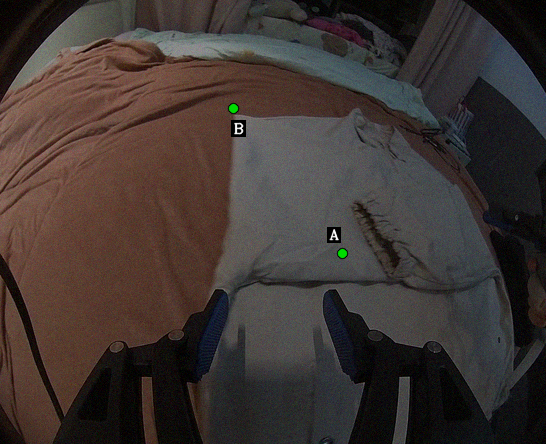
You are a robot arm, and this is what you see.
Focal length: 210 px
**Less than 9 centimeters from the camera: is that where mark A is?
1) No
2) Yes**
1

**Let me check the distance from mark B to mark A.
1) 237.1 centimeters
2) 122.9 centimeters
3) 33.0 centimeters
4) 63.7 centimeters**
3

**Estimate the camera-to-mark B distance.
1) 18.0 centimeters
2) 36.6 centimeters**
2

